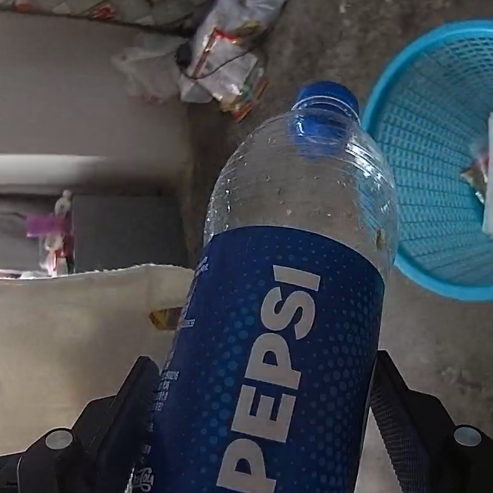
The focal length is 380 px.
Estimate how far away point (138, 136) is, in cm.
117.9
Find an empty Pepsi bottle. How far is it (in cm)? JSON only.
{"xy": [282, 357], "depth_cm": 8.6}
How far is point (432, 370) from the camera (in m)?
0.54
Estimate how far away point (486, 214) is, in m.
0.41
